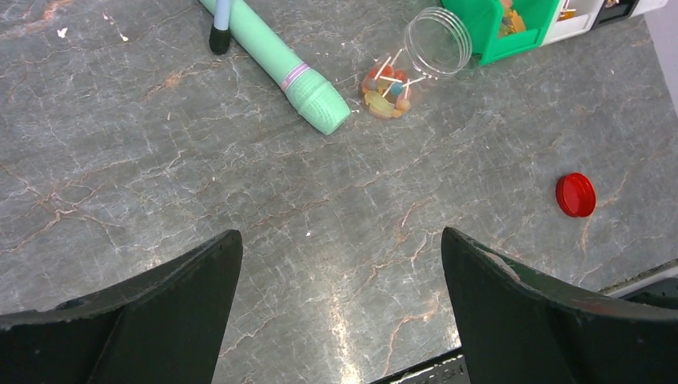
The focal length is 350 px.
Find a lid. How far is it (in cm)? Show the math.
Location: (575, 192)
Endpoints: (566, 176), (586, 216)
Size in pixels = sqrt((586 - 566)**2 + (216 - 176)**2) = 45 px
True size ~ 6.3 cm
Distance from the camera = focal length * true size / size in pixels = 350 * 6.3 / 45 = 49.0 cm
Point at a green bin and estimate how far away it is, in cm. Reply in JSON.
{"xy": [476, 18], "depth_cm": 42.6}
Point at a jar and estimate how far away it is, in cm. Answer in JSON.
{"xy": [427, 56], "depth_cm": 30.0}
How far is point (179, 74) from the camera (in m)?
0.34
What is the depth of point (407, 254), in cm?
38.7
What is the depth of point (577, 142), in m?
0.52
